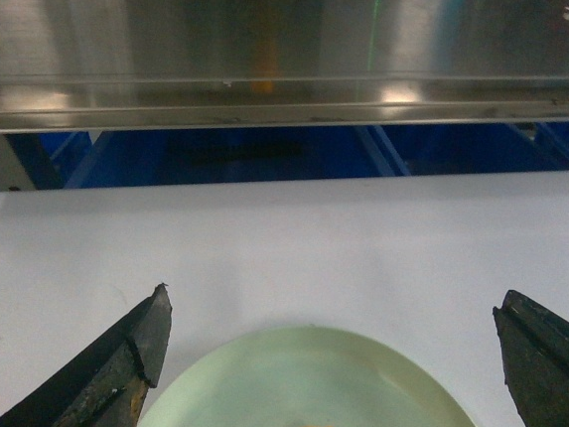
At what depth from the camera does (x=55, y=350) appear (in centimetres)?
24.3

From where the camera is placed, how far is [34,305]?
0.264 meters

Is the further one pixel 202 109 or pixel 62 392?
pixel 202 109

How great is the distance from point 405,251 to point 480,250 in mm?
59

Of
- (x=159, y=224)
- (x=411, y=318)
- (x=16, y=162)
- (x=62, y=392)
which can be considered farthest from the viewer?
(x=16, y=162)

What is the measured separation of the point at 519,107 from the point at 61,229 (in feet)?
1.164

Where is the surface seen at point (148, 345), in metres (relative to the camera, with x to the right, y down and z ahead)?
(-0.030, 0.029, 0.088)

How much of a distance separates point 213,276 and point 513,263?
22.2 centimetres

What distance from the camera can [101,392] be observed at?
0.073 meters

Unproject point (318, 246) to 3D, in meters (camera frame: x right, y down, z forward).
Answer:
(0.026, 0.025, 0.301)

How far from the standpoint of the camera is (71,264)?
0.941ft

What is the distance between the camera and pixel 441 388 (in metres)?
0.210

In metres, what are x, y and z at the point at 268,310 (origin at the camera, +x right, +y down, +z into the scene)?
(-0.010, 0.064, 0.261)

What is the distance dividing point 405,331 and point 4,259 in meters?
0.284

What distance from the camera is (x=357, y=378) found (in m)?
0.226

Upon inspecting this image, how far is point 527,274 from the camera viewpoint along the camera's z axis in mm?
288

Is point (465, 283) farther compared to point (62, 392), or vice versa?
point (465, 283)

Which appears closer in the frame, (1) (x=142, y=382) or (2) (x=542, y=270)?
(1) (x=142, y=382)

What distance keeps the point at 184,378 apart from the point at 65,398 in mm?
155

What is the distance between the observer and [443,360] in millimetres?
240

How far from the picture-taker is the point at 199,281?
277 mm

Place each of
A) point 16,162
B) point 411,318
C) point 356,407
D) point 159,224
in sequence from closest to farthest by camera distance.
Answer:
point 356,407 → point 411,318 → point 159,224 → point 16,162

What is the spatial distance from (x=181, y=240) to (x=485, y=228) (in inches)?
9.47
